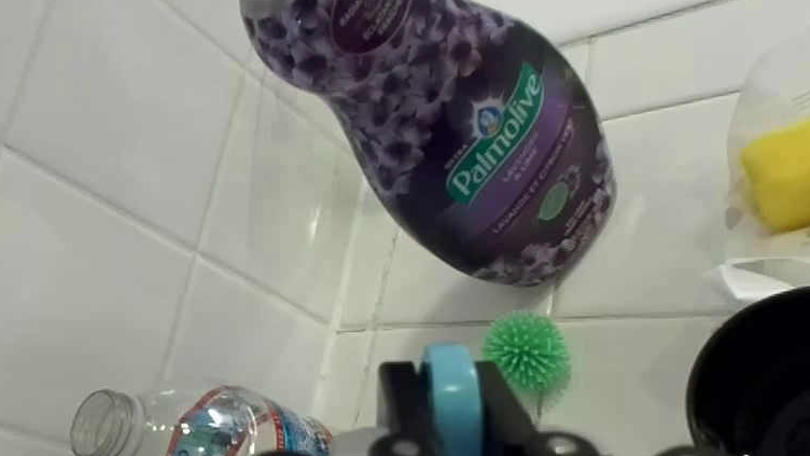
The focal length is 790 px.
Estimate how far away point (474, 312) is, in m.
0.43
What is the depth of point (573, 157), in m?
0.36
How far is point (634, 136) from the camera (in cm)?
40.1
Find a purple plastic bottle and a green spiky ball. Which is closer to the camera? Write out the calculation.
Purple plastic bottle: at (452, 92), depth ≈ 30.7 cm
Green spiky ball: at (525, 342), depth ≈ 36.5 cm
Compare the depths: 30.7 < 36.5
Closer: purple plastic bottle
